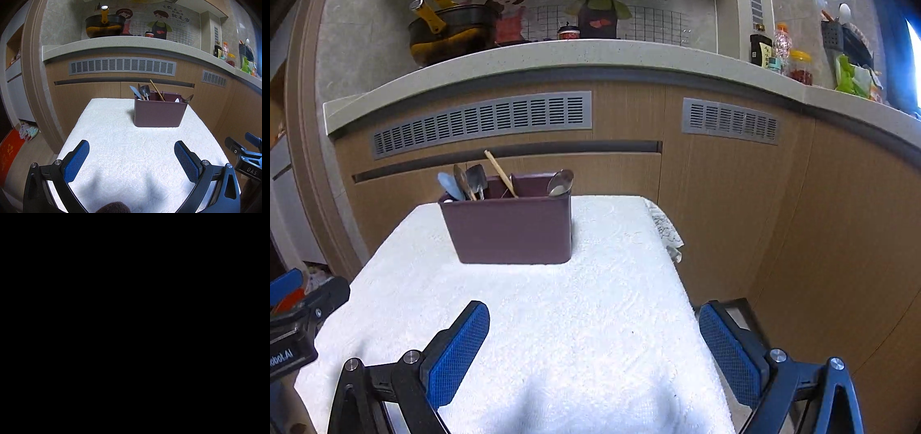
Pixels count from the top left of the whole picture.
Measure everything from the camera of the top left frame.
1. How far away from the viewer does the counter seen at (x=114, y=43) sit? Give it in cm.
~38.8 cm
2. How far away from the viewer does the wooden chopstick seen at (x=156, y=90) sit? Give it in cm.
~35.3 cm
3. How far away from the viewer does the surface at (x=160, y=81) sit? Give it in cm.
~51.9 cm
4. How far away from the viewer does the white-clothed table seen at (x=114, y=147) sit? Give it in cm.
~26.9 cm
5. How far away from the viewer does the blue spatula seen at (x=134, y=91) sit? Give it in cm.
~32.6 cm
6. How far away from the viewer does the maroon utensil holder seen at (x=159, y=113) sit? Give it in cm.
~32.2 cm
